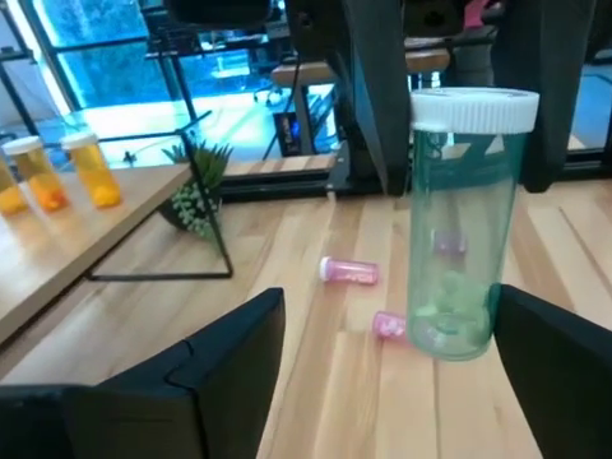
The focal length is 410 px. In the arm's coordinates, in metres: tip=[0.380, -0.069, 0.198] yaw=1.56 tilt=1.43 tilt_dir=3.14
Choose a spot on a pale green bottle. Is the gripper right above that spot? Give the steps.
Pale green bottle: at (462, 223)
Where the gripper would land: (386, 305)
Gap right in the picture ≈ 0.017 m
Gap up in the picture ≈ -0.009 m, ignoring height (the point only appears above the landing spot because of the viewpoint)
Picture right, in the arm's axes = (cos(yaw), sin(yaw)) = (cos(1.56), sin(1.56)) = (0.011, 1.000)
Picture up, in the arm's axes = (-sin(yaw), cos(yaw)) = (-1.000, 0.011)
Move = gap right · picture right + gap up · picture up = 0.017 · (0.011, 1.000) + (-0.009) · (-1.000, 0.011) = (0.009, 0.017) m
Goal = tip + move = (0.380, -0.069) + (0.009, 0.017) = (0.389, -0.052) m
Length of the move = √(0.009² + 0.017²) = 0.019 m
Lined up (within 0.02 m)? 0.019 < 0.02, so yes
